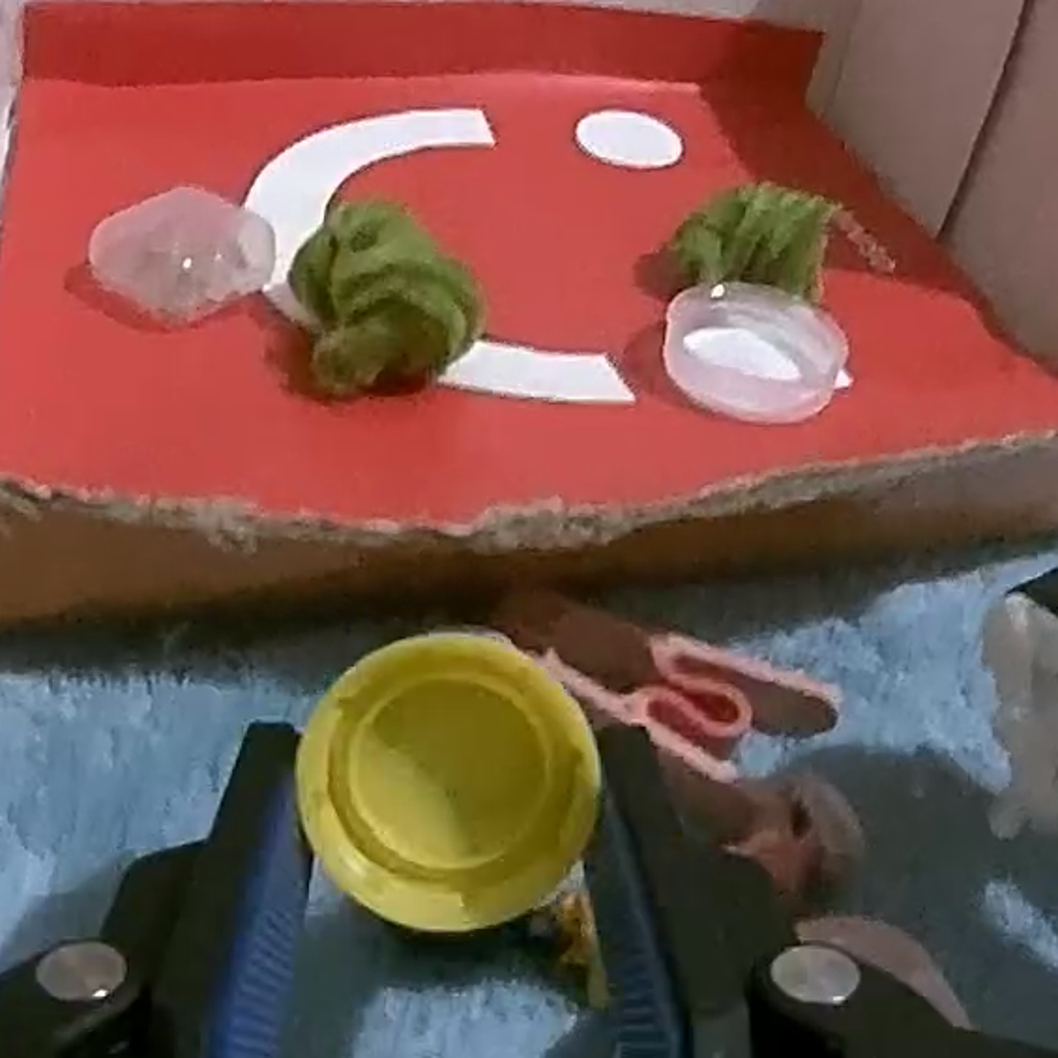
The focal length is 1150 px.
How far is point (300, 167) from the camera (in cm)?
29.9
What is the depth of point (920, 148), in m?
0.326
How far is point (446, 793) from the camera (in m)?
0.111
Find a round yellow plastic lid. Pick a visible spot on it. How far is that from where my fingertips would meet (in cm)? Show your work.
Where the fingertips would meet: at (443, 765), depth ≈ 13.1 cm
Round yellow plastic lid: at (454, 804), depth ≈ 11.1 cm
Forward = object depth - fingertip depth = 11.1 - 13.1 = -2.0 cm
Right of the fingertips ≈ 0.1 cm
Down from the fingertips ≈ -0.1 cm
Straight-line distance = √(forward² + right² + down²) = √((-2.0)² + 0.1² + (-0.1)²) = 2.0 cm
